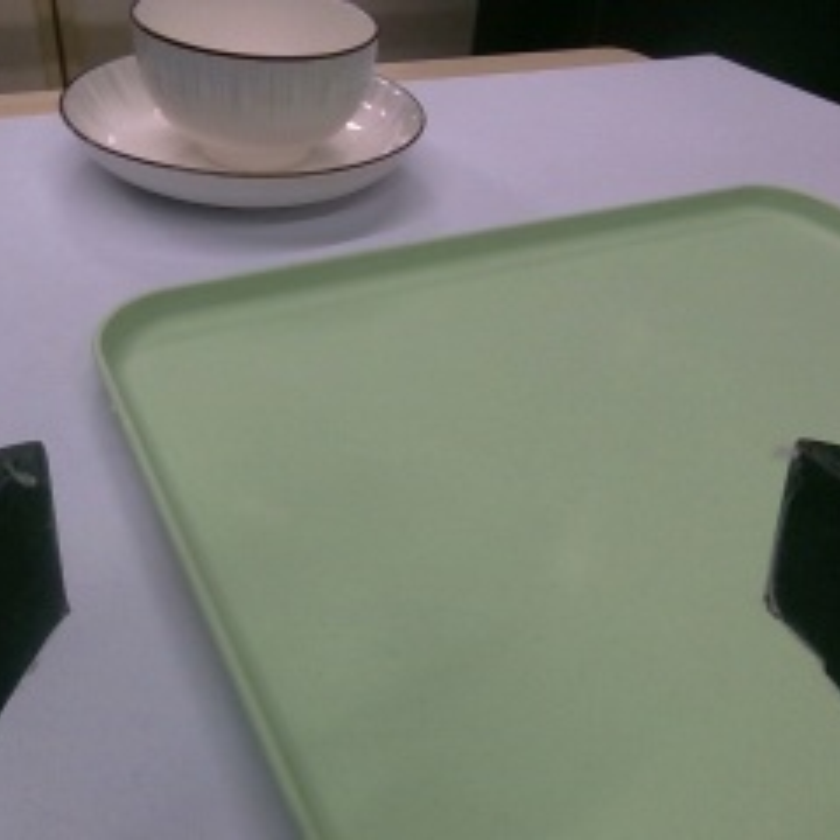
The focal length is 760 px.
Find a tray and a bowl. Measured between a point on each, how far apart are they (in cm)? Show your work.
Tray: pixel (463, 428), depth: about 25.1 cm
Bowl: pixel (257, 64), depth: about 31.2 cm
Gap across the image: about 16.7 cm
Depth gap = 31.2 - 25.1 = 6.1 cm
Distance = sqrt(gap across the image^2 + depth gap^2) = sqrt(16.7^2 + 6.1^2) = 17.8 cm
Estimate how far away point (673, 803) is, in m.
0.166
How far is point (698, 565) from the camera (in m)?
0.218
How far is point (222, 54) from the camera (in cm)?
31.0
